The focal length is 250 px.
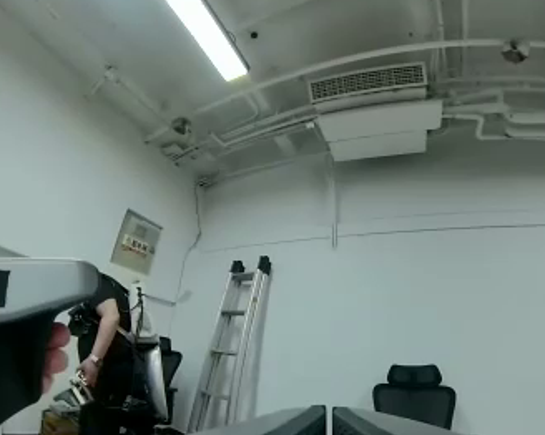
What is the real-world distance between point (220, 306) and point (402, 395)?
659.6 centimetres

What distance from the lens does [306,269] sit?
774.5cm

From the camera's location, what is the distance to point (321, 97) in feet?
22.19

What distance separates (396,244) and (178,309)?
831.2cm

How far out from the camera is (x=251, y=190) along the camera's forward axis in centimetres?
1092.8

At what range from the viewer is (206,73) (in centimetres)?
807.1

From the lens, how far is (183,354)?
27.063 feet

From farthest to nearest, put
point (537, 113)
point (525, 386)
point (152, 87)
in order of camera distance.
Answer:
point (152, 87)
point (537, 113)
point (525, 386)

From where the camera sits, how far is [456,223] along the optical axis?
6.11 meters

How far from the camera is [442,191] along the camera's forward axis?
22.437 feet

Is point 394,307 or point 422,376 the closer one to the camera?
point 422,376

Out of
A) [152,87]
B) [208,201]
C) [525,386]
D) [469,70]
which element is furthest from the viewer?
[208,201]

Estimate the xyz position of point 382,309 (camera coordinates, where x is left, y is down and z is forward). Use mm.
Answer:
(-2896, 2364, 5884)

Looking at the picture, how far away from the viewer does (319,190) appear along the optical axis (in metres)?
9.19

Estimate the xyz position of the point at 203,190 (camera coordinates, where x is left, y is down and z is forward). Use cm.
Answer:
(323.4, -133.0, 1233.0)

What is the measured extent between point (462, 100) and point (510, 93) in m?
2.39

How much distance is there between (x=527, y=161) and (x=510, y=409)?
7608mm

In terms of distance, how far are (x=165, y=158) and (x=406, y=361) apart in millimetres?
11199

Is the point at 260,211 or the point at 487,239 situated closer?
the point at 487,239

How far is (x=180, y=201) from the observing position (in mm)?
10897

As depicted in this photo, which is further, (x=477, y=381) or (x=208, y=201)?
(x=208, y=201)

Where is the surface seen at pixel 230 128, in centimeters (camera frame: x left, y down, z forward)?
(158.0, -327.0, 961.1)

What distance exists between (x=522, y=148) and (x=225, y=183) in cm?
1189.6
